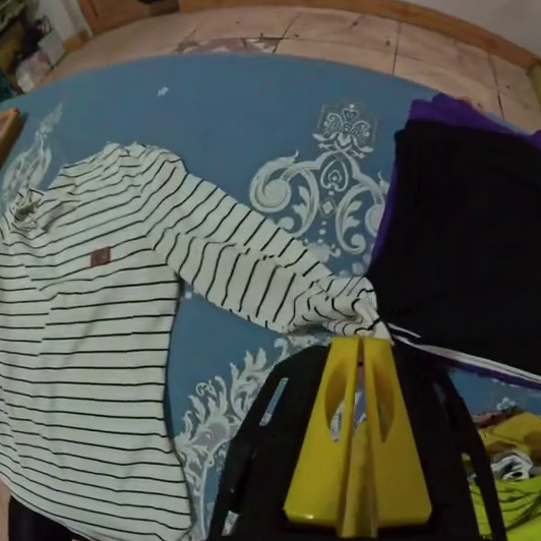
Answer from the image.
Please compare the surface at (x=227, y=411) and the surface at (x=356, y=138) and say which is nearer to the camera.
surface at (x=227, y=411)
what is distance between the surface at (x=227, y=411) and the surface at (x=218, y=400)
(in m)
0.024
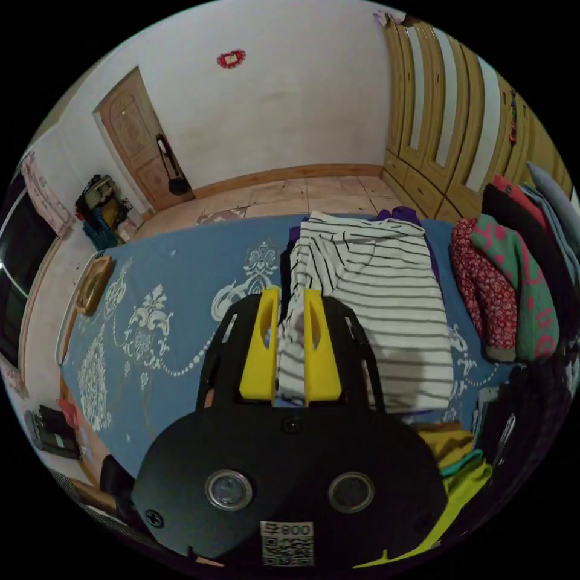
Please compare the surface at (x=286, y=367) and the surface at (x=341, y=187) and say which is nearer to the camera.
surface at (x=286, y=367)
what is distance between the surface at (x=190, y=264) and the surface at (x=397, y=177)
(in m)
2.409
